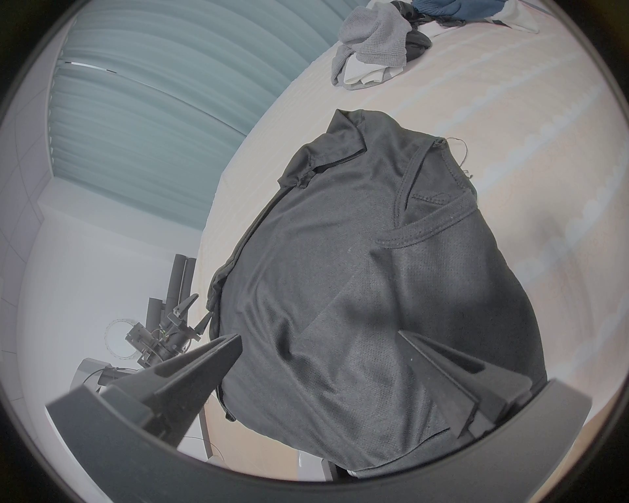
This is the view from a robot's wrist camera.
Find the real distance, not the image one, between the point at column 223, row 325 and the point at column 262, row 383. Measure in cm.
20.5cm
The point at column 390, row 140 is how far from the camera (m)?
0.150m
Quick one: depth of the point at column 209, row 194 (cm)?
173.4cm
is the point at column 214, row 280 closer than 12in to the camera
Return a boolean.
false
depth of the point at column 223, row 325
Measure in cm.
34.9cm
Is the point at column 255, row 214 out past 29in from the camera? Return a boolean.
false
